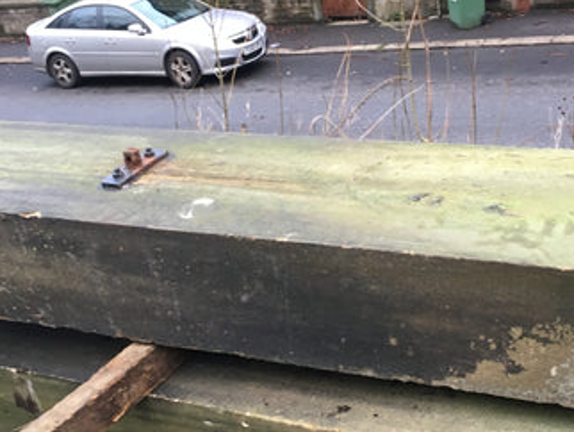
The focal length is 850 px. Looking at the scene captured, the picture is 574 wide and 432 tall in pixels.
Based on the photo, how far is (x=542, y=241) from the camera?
7.85ft

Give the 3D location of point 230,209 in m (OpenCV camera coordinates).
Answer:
(-0.19, -0.02, 2.87)

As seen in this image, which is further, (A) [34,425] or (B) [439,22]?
(B) [439,22]

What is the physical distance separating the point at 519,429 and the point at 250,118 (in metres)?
8.08

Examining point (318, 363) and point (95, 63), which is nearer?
point (318, 363)

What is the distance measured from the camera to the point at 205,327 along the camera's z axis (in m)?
2.82

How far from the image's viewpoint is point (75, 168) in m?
3.44

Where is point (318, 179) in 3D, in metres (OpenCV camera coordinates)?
(0.11, -0.13, 3.08)

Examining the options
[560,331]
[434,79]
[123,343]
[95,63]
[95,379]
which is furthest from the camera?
[95,63]

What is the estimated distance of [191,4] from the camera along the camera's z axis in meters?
13.3

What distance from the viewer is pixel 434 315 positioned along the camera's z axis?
2437 mm

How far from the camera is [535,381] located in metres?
2.39

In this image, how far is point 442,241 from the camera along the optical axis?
8.05 feet

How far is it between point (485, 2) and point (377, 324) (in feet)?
39.2

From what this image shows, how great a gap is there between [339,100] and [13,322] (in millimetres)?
7609

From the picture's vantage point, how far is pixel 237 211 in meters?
2.85

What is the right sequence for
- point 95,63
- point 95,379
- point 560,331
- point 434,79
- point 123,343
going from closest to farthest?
point 560,331 → point 95,379 → point 123,343 → point 434,79 → point 95,63

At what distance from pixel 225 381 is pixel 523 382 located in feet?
3.39

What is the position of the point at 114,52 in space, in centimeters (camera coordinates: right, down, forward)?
(-249, -234, 1267)

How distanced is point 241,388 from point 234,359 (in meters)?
0.19

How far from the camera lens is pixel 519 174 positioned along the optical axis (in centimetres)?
294

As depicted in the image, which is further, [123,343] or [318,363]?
[123,343]

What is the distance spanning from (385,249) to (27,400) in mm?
1655
